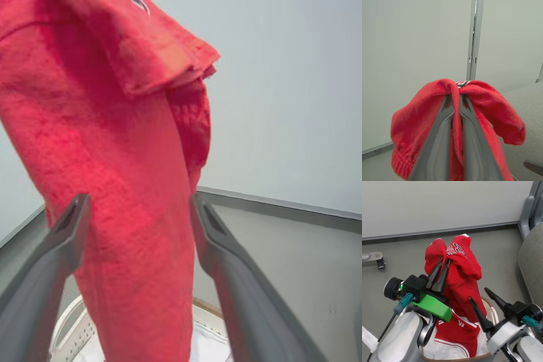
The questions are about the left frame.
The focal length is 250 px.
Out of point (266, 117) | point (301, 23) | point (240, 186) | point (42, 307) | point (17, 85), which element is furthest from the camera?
point (240, 186)

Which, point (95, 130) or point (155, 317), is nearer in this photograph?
point (95, 130)

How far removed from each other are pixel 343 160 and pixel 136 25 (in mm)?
675

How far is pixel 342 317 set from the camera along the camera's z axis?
0.567 metres

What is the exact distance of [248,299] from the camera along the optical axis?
0.223 ft

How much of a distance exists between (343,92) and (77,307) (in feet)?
2.195

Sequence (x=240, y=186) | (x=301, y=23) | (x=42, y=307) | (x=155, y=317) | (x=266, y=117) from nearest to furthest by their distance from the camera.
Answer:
1. (x=42, y=307)
2. (x=155, y=317)
3. (x=301, y=23)
4. (x=266, y=117)
5. (x=240, y=186)

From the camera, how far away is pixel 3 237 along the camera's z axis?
0.617 metres

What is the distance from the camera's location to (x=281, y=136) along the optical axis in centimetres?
65.6

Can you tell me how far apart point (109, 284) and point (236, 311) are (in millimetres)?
77

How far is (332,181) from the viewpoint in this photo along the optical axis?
68.4 centimetres

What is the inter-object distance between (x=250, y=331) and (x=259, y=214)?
79.1 centimetres

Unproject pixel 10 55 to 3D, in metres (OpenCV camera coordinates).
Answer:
(-0.070, -0.053, 0.090)

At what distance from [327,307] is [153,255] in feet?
1.959

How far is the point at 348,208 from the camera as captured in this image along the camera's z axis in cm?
70.9

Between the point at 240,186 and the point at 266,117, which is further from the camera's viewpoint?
the point at 240,186

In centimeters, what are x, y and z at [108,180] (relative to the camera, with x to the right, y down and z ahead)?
(-3.5, 0.0, 11.7)

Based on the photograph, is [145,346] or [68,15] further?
[145,346]

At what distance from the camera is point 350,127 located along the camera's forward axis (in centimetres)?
60.6

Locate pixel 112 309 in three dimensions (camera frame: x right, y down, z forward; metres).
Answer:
(-0.036, 0.070, 0.129)

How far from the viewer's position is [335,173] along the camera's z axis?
67.1 cm

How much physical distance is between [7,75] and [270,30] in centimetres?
58.0

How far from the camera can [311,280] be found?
0.635 m
